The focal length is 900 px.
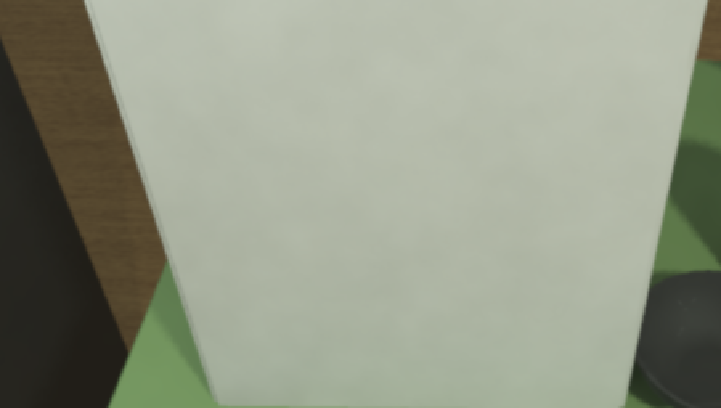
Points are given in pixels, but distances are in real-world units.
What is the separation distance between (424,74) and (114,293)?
147.4cm

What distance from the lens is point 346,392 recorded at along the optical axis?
643 millimetres

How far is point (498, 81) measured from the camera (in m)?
0.451

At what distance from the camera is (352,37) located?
0.444m

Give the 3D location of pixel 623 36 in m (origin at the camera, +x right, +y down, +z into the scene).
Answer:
(0.127, -0.082, 0.426)

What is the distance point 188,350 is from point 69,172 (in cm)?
150.1

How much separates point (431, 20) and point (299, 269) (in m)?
0.195

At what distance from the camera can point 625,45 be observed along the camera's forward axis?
429 mm

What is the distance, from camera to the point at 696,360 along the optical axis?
65.1cm

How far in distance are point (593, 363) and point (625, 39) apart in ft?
0.838

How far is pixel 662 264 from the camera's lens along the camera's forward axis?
73.1 cm

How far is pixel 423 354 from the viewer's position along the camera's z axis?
60.6 centimetres

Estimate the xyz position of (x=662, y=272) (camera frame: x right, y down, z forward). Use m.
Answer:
(0.250, 0.057, 0.725)

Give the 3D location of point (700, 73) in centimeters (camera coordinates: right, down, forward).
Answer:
(36.2, -14.0, 92.9)

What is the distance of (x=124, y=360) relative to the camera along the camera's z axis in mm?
1436

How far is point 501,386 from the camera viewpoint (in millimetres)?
622
